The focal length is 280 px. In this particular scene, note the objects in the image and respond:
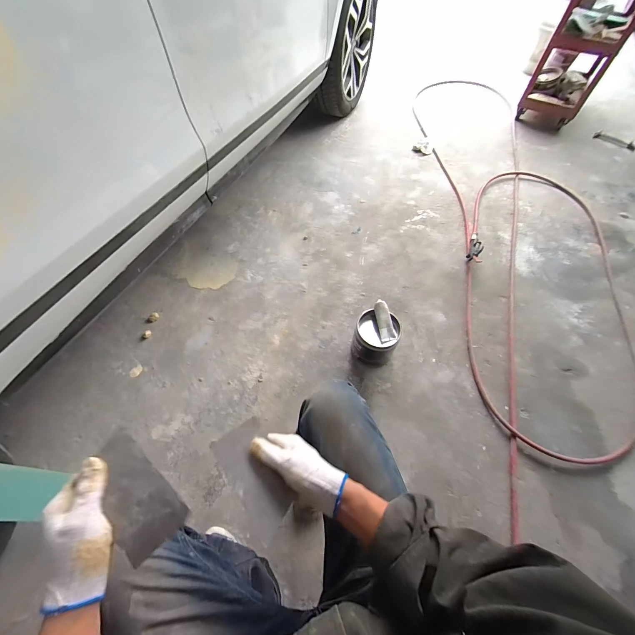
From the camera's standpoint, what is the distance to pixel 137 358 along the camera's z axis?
3.470 feet

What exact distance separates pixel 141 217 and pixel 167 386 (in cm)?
57.2

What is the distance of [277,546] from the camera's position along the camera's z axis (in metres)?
0.76

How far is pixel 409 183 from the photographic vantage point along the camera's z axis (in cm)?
151.9

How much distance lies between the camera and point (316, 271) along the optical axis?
1.29 metres

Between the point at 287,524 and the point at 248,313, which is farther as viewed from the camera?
the point at 248,313

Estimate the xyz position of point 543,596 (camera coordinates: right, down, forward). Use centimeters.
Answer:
(21.2, 26.2, 26.7)

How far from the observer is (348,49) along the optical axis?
1.65 m

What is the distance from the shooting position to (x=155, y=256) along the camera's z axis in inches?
36.04

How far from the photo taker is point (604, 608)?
236mm

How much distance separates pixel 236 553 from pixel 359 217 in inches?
55.33

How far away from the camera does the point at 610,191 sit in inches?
61.19

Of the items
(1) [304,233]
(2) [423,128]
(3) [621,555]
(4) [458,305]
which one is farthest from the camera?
(2) [423,128]

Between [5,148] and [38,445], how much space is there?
2.742 ft

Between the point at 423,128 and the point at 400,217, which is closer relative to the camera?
the point at 400,217

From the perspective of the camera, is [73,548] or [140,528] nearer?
[73,548]

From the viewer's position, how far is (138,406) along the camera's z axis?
94.8 centimetres

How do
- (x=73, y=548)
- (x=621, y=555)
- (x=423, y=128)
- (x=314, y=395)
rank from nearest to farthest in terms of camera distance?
(x=73, y=548), (x=314, y=395), (x=621, y=555), (x=423, y=128)

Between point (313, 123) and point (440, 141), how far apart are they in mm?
836

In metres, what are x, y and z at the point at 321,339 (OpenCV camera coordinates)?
(0.015, 0.085, 1.108)

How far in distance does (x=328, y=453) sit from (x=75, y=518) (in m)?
0.32

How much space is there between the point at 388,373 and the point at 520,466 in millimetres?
462

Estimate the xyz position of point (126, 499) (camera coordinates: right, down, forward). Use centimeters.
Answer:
(-23.2, 22.0, 34.5)
